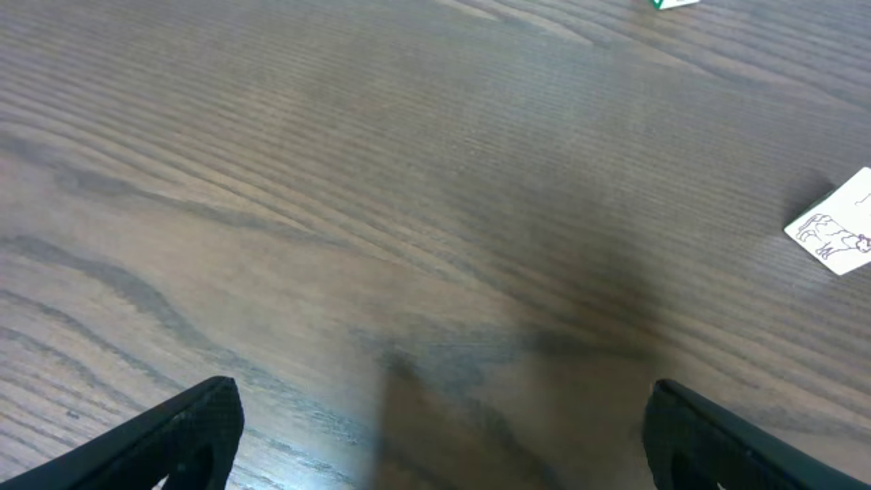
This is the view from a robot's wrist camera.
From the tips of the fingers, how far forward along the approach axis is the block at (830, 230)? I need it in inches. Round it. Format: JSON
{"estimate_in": 4}
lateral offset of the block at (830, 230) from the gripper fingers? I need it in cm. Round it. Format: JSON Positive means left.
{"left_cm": -17}
